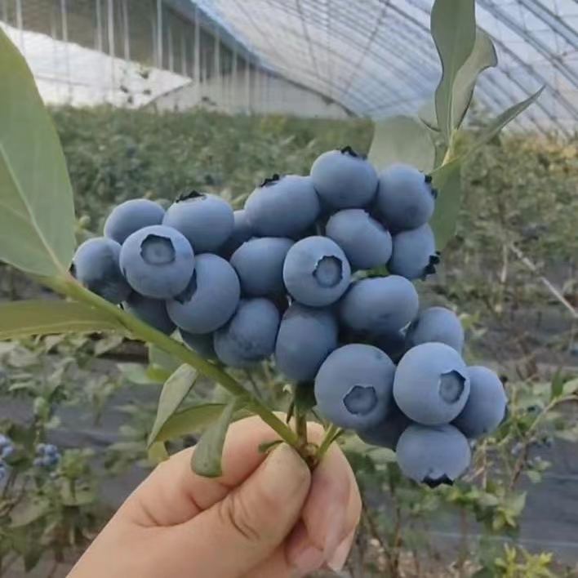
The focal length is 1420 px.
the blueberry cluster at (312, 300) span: 0.11 m
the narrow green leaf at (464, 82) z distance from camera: 0.39 m
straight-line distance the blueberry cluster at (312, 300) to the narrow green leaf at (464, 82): 0.09 m
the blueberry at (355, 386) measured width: 0.02 m
